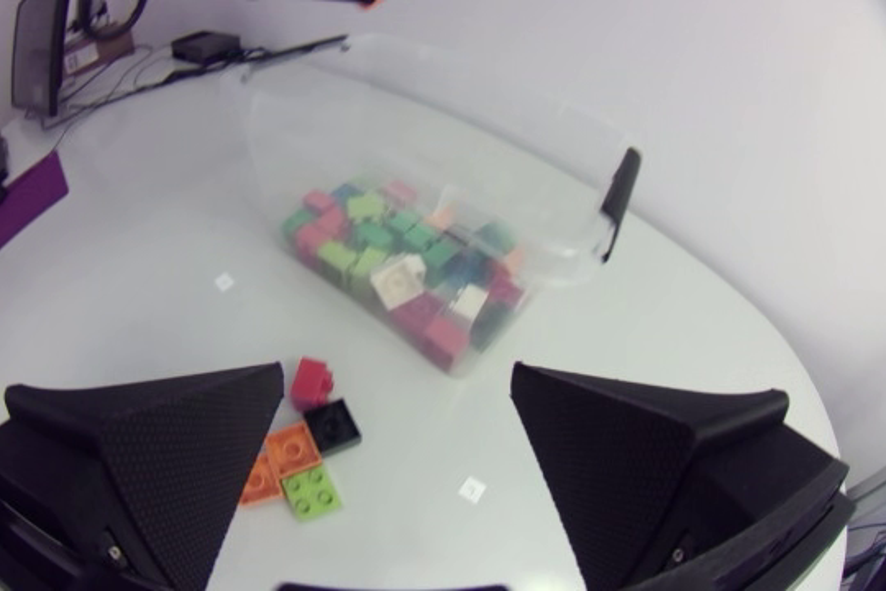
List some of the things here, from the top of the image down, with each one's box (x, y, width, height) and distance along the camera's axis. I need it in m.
- clear plastic bin: [243, 36, 397, 337]; 0.158 m
- red toy block: [304, 190, 34, 25]; 0.253 m
- green toy block: [346, 192, 41, 31]; 0.215 m
- green toy block: [282, 208, 33, 33]; 0.292 m
- green toy block: [386, 210, 34, 26]; 0.207 m
- green toy block: [353, 222, 41, 29]; 0.237 m
- green toy block: [476, 222, 39, 32]; 0.150 m
- green toy block: [402, 223, 36, 30]; 0.205 m
- green toy block: [422, 236, 39, 51]; 0.197 m
- green toy block: [317, 240, 41, 46]; 0.294 m
- red toy block: [390, 292, 55, 49]; 0.263 m
- red toy block: [423, 317, 46, 54]; 0.262 m
- red toy block: [290, 358, 43, 54]; 0.244 m
- red toy block: [264, 422, 58, 57]; 0.226 m
- orange toy block: [240, 453, 44, 53]; 0.205 m
- green toy block: [282, 466, 59, 56]; 0.206 m

